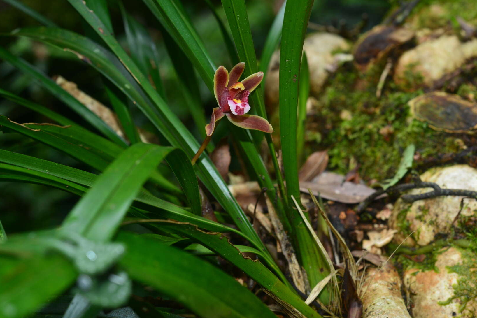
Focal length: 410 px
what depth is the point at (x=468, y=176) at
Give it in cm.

33.7 centimeters.

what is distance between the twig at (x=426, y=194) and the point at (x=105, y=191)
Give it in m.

0.258 meters.

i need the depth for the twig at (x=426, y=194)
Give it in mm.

331 millimeters.

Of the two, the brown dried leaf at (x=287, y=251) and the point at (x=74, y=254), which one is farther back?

The brown dried leaf at (x=287, y=251).

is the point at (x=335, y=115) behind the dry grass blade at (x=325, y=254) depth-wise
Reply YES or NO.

YES.

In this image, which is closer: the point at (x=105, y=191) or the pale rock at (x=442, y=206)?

The point at (x=105, y=191).

